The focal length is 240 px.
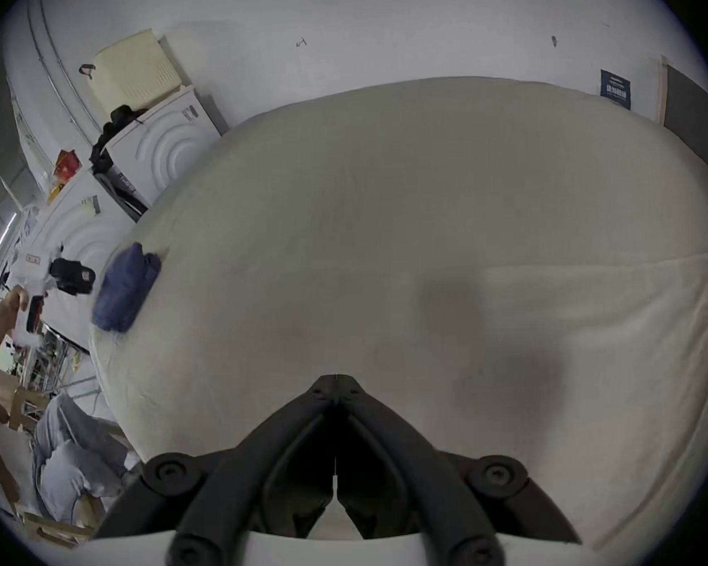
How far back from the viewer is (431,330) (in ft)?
0.520

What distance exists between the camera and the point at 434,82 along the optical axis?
21.68 inches

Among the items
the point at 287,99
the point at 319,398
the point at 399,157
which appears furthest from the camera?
the point at 287,99

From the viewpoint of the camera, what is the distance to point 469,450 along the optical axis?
110mm

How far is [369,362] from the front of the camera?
0.159 m

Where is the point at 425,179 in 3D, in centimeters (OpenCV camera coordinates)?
(8.3, -11.7, 24.8)

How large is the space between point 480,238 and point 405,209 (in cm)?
8.0

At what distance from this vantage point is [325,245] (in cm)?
23.2

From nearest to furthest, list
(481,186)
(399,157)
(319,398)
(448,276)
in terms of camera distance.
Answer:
(319,398) → (448,276) → (481,186) → (399,157)

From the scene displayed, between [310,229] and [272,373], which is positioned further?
[310,229]

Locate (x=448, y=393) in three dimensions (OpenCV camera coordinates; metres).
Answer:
(0.061, 0.070, 0.133)

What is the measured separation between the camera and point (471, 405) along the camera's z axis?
124 mm

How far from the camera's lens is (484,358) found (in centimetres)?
13.7

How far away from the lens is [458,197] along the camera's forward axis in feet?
0.719

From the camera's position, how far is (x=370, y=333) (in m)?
0.171

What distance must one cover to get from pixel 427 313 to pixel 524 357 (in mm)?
76

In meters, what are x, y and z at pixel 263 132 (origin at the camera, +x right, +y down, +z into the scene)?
(-0.281, -0.475, 0.613)

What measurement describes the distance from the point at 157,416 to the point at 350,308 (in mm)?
246

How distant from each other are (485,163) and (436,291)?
19.4 cm

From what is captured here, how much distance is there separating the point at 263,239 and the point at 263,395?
18.1 centimetres

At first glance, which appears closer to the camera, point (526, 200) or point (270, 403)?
point (270, 403)

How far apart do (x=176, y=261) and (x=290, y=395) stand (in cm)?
31.6
